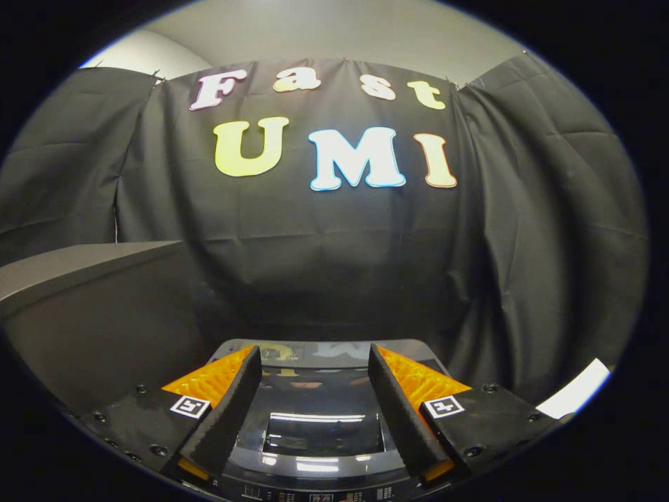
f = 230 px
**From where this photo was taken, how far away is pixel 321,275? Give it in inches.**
32.5 inches

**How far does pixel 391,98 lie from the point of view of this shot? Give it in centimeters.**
84.8 centimeters

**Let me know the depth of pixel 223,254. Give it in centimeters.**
80.0 centimeters

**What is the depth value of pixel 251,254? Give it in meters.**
0.811 meters

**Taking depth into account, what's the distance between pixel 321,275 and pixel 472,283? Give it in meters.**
0.657 meters

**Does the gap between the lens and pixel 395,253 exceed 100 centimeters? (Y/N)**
N

